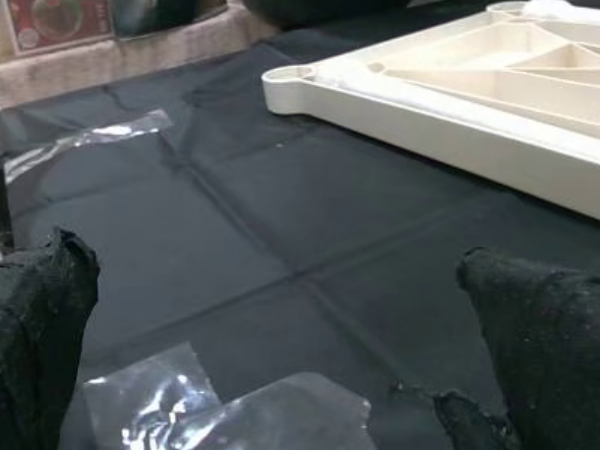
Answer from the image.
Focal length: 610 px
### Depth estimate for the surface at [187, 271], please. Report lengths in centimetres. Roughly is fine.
38

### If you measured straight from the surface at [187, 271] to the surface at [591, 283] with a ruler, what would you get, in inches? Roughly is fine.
12

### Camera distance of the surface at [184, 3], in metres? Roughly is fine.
1.15

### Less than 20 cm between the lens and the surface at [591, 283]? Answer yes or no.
Yes.

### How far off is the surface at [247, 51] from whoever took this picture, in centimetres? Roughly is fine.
82

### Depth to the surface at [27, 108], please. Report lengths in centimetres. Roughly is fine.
75

